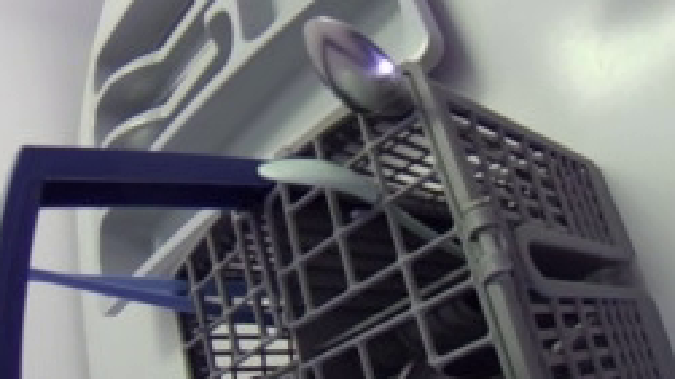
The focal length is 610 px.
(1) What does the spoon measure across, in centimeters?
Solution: 1.8 centimetres
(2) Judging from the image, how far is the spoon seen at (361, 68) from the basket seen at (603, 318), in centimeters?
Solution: 10.5 centimetres
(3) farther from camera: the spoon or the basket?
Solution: the basket
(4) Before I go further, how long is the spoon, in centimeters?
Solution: 3.7 centimetres
